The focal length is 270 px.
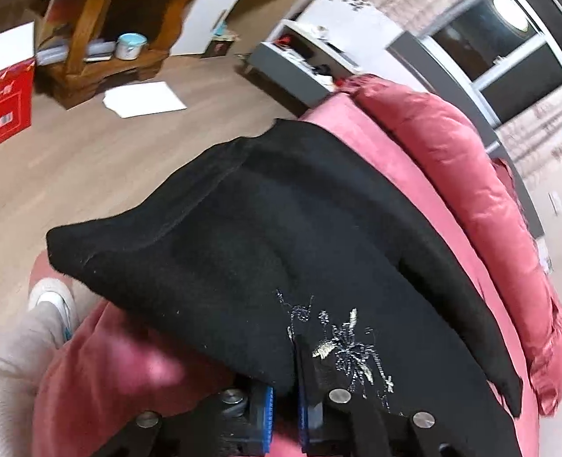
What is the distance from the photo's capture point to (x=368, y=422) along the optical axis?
2.20 inches

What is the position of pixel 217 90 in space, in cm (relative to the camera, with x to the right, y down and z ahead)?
(-31.2, -69.9, 121.6)

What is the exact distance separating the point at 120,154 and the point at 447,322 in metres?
0.873

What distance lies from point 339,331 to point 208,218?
110mm

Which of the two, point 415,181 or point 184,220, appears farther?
point 415,181

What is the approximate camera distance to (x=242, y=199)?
0.192 meters

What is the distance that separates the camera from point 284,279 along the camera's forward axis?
0.160m

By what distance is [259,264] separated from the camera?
156 mm

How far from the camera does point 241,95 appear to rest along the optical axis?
51.54 inches

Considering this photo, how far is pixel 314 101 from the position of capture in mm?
1376

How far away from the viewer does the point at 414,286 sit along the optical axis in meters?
0.258

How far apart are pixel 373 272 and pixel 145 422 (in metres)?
0.205

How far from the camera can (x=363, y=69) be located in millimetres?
1472

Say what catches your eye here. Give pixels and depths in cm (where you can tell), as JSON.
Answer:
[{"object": "wooden shelf", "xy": [113, 25]}, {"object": "black pants", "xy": [335, 243], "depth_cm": 21.1}]

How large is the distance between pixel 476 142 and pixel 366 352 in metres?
0.699

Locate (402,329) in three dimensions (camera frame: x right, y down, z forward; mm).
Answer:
(105, 84, 206)

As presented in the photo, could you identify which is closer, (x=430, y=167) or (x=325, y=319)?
(x=325, y=319)

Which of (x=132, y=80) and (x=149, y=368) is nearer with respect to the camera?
(x=149, y=368)
